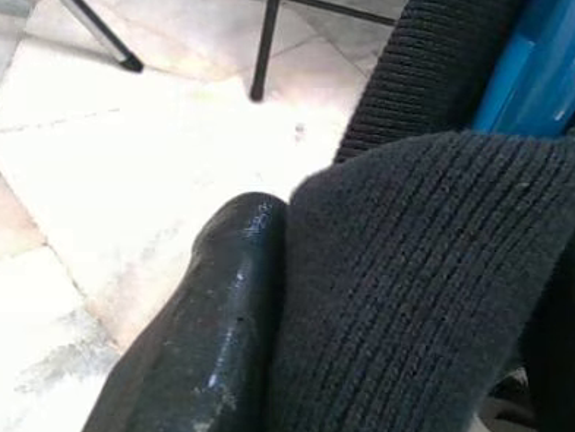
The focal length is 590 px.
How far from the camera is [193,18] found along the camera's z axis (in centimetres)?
113.5

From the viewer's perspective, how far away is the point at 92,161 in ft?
3.08

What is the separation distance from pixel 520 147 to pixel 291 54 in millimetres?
1092

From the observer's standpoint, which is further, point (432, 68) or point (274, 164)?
point (274, 164)

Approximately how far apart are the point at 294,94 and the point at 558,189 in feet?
3.36

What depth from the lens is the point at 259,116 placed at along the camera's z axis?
1024 millimetres

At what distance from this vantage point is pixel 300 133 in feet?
3.32

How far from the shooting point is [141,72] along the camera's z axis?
104.7cm

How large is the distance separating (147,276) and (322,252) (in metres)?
0.81

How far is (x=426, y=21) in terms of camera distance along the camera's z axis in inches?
3.23

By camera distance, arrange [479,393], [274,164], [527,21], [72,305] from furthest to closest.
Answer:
1. [274,164]
2. [72,305]
3. [527,21]
4. [479,393]

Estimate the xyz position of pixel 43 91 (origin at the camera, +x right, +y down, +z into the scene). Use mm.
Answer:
(-397, -204, 1004)

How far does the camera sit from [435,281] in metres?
0.06

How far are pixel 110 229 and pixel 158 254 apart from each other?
0.08m

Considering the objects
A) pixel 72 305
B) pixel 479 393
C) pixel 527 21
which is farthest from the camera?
pixel 72 305

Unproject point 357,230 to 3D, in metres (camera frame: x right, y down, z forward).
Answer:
(0.008, 0.002, 0.067)

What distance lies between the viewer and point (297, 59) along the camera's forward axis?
1110 millimetres

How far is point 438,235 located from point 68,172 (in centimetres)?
93.4

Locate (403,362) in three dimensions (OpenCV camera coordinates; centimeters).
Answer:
(1.2, 1.5, 5.9)

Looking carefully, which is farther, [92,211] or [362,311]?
[92,211]

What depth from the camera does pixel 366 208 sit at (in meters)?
0.07

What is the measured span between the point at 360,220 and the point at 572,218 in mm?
24
